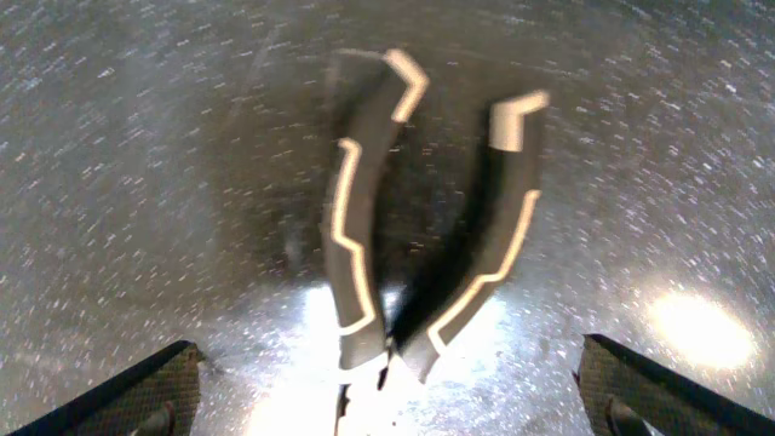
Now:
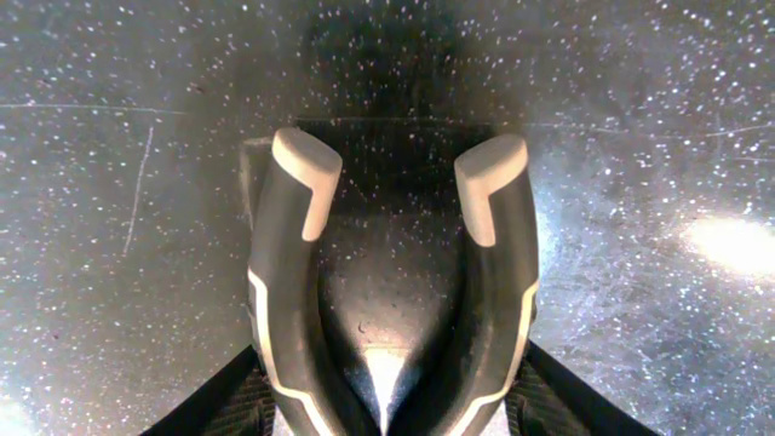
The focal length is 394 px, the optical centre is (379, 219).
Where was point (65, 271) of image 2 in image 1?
[176, 132]
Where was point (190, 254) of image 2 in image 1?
[276, 132]
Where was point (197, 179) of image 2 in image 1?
[297, 73]
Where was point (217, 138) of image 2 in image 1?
[318, 44]
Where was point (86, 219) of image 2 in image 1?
[206, 92]
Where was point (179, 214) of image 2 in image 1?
[277, 98]
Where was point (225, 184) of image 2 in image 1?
[316, 80]
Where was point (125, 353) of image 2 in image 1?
[200, 212]
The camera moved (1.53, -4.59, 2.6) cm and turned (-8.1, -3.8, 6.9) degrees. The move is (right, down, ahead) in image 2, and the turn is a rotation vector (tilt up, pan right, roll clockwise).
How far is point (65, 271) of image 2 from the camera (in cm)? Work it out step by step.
In image 1: (176, 132)
Lens distortion: small
Corrected for the turn = (176, 132) rotated by (8.1, 3.8, -6.9) degrees = (189, 99)
Disparity in y = 99 − 271 = -172 px
Pixels from centre = 99 − 219 = -120 px
Depth = (focal length × move down − pixels from centre × move ahead) ÷ disparity = (394 × (-4.59) − (-120) × 2.6) ÷ (-172) = (-1808.46 − (-312)) ÷ (-172) = -1496.46 ÷ (-172) = 8.7 cm
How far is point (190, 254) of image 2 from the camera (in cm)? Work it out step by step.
In image 1: (276, 132)
Lens distortion: small
Corrected for the turn = (276, 132) rotated by (8.1, 3.8, -6.9) degrees = (287, 85)
Disparity in y = 85 − 254 = -169 px
Pixels from centre = 85 − 219 = -134 px
Depth = (focal length × move down − pixels from centre × move ahead) ÷ disparity = (394 × (-4.59) − (-134) × 2.6) ÷ (-169) = (-1808.46 − (-348.4)) ÷ (-169) = -1460.06 ÷ (-169) = 8.6 cm
